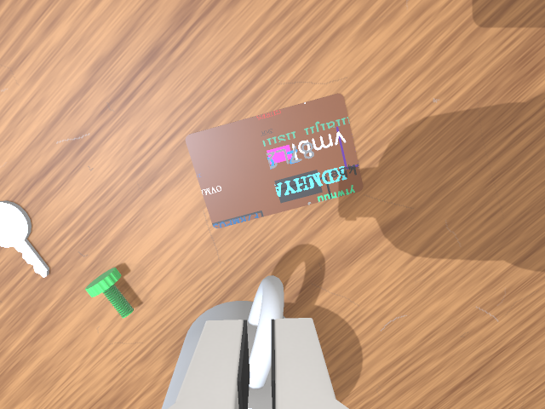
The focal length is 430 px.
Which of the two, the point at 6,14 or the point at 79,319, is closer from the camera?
the point at 6,14

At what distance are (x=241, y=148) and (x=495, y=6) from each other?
144 mm

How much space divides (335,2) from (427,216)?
0.123m

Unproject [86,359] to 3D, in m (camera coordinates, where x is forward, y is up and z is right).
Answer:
(0.262, -0.095, -0.114)

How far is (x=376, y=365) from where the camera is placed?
264 millimetres

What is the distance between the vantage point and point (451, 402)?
272mm

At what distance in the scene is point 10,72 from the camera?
0.713ft

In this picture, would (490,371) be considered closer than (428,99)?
No

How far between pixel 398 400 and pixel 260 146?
183 millimetres

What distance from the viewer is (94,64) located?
0.217 meters

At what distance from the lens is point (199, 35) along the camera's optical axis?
213 millimetres

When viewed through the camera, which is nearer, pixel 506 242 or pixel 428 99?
pixel 428 99

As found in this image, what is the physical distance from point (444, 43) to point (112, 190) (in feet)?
0.621

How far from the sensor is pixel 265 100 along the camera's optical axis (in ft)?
0.728

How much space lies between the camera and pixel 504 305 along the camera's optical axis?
0.254m

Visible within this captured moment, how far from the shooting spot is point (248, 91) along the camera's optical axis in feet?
0.724

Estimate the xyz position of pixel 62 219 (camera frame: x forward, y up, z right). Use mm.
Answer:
(238, -8, -117)
